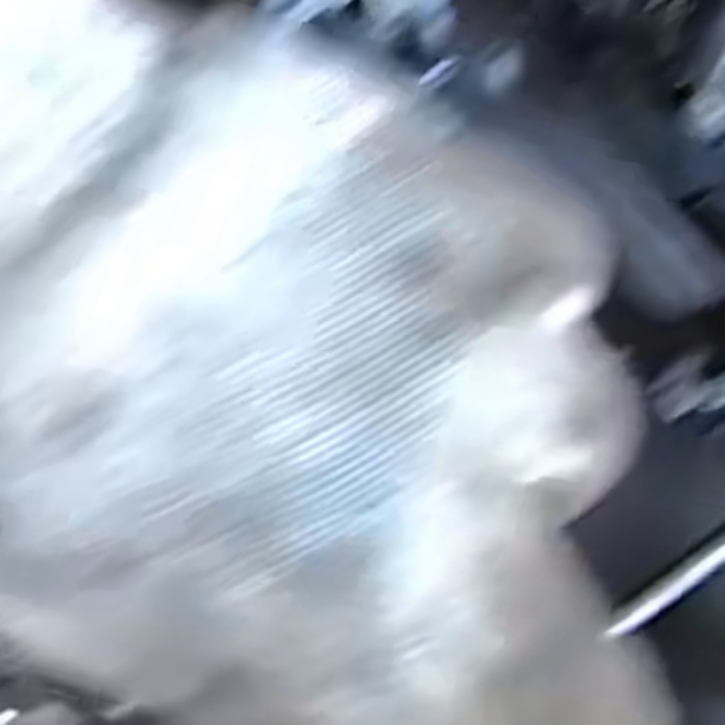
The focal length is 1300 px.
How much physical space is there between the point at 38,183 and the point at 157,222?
0.052 ft

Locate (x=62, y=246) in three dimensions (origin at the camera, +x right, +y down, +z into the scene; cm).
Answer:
(-3.7, -1.4, 16.0)

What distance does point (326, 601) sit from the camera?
0.556 feet

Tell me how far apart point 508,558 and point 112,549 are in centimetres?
5.6

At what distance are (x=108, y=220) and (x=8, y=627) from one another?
2.47 inches

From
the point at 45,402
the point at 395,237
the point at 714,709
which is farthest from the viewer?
the point at 714,709

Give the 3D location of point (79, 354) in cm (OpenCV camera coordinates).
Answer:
(-3.5, -0.1, 16.0)

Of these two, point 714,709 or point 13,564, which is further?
point 714,709

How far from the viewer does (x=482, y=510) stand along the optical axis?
0.592 feet

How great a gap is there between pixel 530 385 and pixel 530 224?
0.026 meters

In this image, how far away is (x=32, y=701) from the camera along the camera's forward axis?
0.681 ft

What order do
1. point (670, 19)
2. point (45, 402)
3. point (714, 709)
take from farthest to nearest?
point (670, 19) → point (714, 709) → point (45, 402)

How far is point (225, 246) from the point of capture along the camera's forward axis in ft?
0.552

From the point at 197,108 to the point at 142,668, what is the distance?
3.12 inches

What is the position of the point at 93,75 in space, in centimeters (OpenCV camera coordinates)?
(-3.6, -3.8, 17.0)

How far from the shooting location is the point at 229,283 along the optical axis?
167 mm

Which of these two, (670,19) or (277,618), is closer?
(277,618)

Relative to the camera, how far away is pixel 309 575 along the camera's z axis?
0.549 feet

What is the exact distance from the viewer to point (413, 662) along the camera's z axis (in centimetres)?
17.9

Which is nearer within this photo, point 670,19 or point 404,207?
point 404,207

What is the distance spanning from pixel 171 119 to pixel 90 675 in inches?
3.30

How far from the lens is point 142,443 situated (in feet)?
0.532

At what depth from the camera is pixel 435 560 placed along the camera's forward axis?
0.177 metres
